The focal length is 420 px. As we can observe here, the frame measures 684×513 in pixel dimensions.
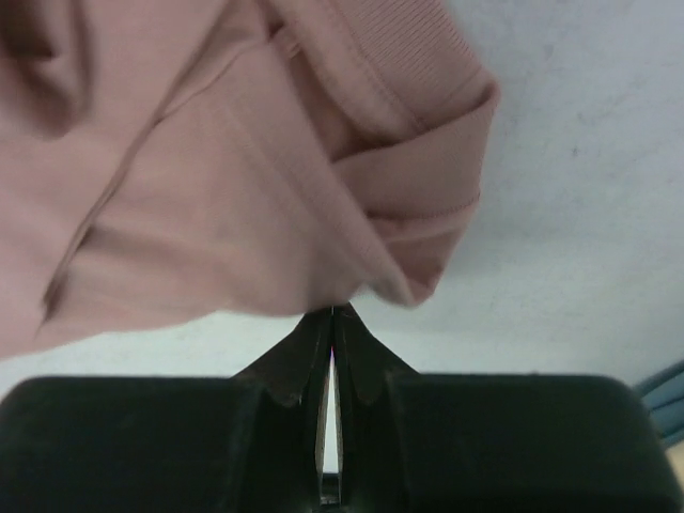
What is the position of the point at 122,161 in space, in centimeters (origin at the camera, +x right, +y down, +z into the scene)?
(-5.3, -2.3, 10.2)

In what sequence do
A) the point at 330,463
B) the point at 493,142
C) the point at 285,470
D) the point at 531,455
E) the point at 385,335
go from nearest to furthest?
the point at 531,455 < the point at 285,470 < the point at 493,142 < the point at 385,335 < the point at 330,463

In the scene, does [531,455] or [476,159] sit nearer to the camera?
[531,455]

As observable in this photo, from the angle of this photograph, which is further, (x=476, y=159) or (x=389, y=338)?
(x=389, y=338)

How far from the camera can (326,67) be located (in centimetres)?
9.0

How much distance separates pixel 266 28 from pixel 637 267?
5.59 inches

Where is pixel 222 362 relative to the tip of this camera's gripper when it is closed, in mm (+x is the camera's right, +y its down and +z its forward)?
(-50, 30, 39)

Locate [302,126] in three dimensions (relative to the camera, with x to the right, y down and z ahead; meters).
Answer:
(-0.008, -0.030, 0.097)

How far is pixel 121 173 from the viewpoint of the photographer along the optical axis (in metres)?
0.105

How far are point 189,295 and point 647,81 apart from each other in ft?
0.446

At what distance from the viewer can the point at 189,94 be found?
93 mm

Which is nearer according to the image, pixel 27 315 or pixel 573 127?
pixel 573 127

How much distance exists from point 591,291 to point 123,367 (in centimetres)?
19.9

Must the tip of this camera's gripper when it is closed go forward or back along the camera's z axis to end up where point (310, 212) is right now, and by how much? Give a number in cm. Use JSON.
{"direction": "back", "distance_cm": 3.8}

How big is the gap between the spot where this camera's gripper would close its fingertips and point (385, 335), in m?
0.037

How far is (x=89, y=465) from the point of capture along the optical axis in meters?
0.029

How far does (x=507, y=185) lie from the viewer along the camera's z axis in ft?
0.385

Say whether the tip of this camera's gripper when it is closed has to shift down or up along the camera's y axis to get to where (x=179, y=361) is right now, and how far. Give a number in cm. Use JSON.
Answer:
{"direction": "down", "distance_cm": 2.9}

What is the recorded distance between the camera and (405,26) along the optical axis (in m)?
0.085

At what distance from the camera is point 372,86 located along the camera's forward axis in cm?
9.3

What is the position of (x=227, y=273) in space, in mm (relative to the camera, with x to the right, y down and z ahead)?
(-35, 6, 131)

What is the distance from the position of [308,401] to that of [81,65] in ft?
0.269

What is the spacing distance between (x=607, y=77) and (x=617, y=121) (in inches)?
0.53

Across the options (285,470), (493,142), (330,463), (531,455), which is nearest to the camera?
(531,455)

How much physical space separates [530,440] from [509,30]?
3.37 inches

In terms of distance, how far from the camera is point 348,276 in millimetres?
131

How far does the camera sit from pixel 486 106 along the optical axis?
9.5 centimetres
